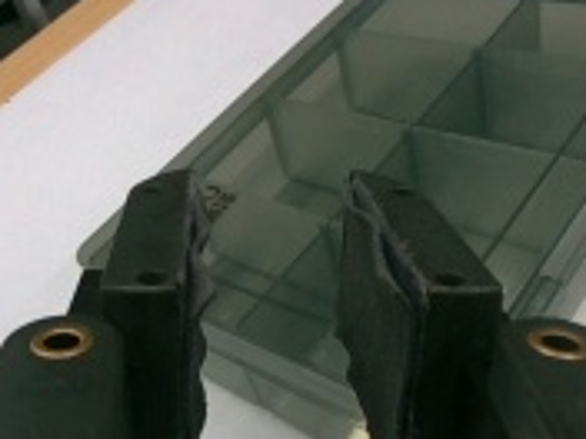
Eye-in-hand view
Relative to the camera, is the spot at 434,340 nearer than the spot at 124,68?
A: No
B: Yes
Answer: B: Yes
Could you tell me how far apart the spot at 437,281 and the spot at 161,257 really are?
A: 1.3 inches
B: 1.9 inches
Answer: A: 1.3 inches
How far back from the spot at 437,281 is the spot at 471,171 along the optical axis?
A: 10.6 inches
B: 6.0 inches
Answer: B: 6.0 inches
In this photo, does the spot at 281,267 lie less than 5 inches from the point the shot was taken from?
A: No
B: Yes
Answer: A: No
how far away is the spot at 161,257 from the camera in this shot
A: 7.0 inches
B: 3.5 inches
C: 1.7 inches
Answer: B: 3.5 inches
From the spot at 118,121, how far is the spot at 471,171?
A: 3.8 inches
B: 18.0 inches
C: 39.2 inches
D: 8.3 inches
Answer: D: 8.3 inches
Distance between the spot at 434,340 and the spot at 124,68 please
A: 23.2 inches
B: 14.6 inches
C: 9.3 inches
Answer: B: 14.6 inches
